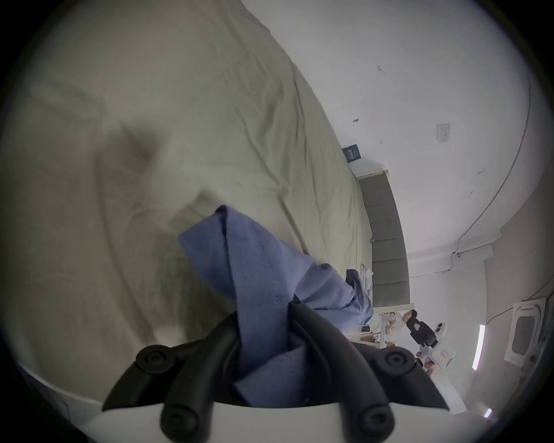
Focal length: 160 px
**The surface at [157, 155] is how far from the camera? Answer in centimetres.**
Maybe 8 cm.

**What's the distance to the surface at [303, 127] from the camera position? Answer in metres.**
About 0.35 m.

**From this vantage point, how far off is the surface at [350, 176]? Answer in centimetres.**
It's 101 cm away.

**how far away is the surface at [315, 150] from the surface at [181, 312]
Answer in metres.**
0.42 m or so.

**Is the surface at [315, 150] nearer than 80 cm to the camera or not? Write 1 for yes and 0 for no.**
1

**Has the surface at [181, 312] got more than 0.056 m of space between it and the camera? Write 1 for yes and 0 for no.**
1

